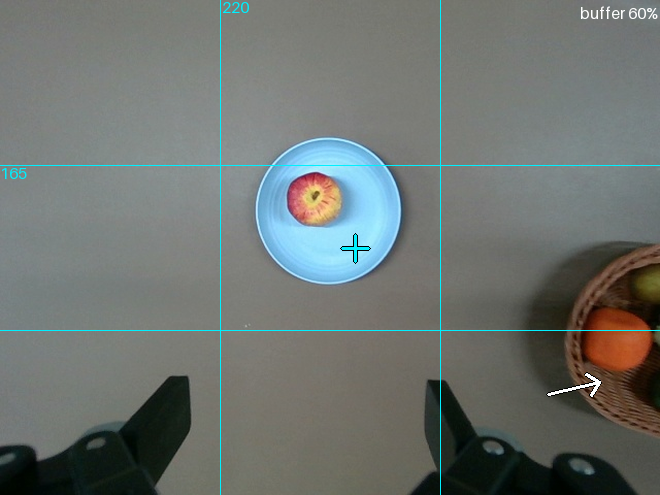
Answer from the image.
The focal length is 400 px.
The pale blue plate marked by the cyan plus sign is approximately 0.200 metres in width.
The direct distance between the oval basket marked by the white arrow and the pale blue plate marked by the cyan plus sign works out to 0.368 metres.
